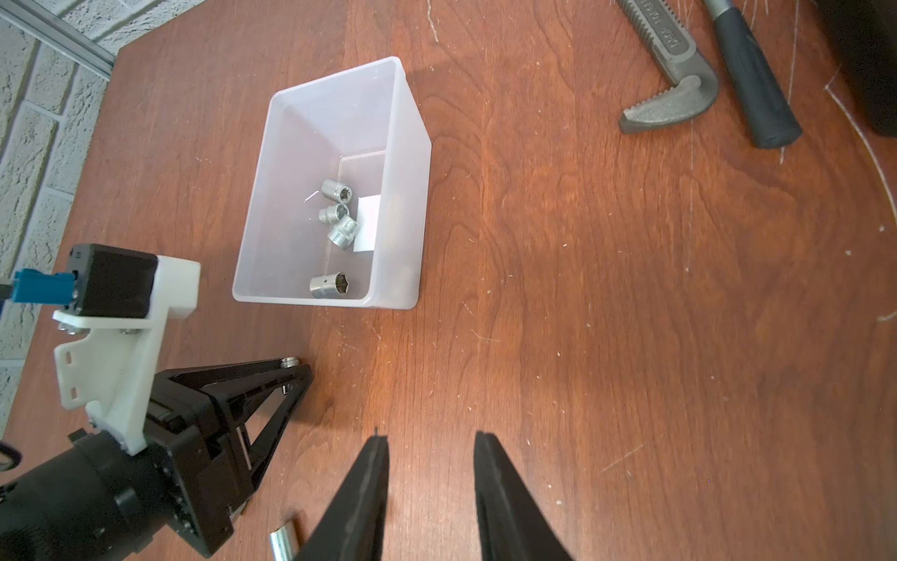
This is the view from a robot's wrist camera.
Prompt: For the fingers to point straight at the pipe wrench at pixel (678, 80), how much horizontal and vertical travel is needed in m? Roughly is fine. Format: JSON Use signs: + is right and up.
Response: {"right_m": 0.14, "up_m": 0.10}

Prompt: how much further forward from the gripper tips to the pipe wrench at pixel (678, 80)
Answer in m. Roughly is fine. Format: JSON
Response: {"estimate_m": 0.15}

